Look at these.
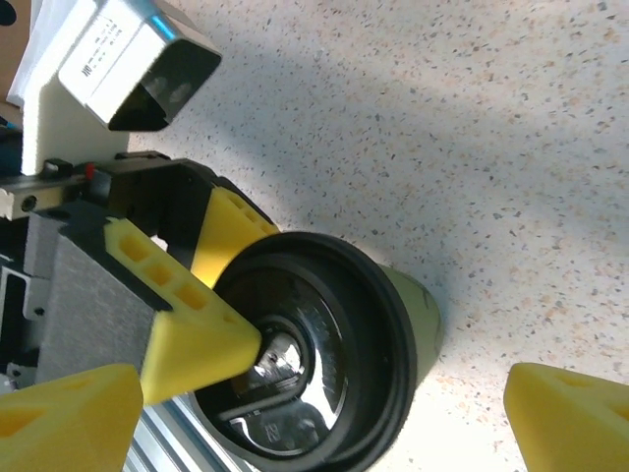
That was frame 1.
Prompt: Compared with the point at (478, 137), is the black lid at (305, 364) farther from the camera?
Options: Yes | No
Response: No

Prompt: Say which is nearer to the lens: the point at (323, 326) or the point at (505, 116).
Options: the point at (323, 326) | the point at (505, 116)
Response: the point at (323, 326)

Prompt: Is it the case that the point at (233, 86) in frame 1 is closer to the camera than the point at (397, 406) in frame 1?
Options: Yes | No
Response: No

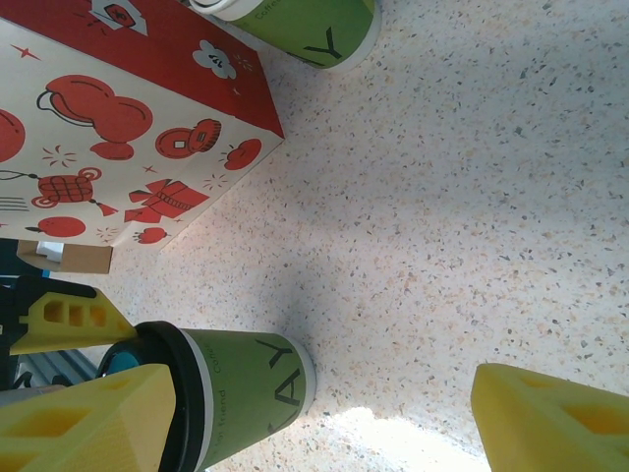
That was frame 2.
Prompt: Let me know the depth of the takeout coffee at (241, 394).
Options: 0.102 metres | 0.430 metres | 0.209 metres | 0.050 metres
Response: 0.209 metres

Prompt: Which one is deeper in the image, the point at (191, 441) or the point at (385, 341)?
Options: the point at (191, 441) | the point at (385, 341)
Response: the point at (385, 341)

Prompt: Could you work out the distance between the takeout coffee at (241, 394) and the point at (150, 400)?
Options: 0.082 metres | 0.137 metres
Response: 0.137 metres

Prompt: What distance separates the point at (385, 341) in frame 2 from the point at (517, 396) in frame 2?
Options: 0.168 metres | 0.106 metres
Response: 0.168 metres

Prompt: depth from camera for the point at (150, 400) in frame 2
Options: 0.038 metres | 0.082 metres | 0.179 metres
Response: 0.082 metres

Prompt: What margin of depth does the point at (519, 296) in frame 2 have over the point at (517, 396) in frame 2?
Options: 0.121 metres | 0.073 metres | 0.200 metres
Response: 0.121 metres

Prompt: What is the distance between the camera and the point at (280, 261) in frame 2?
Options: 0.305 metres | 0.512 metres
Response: 0.305 metres

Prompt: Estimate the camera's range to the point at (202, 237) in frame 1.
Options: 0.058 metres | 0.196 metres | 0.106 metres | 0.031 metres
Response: 0.196 metres

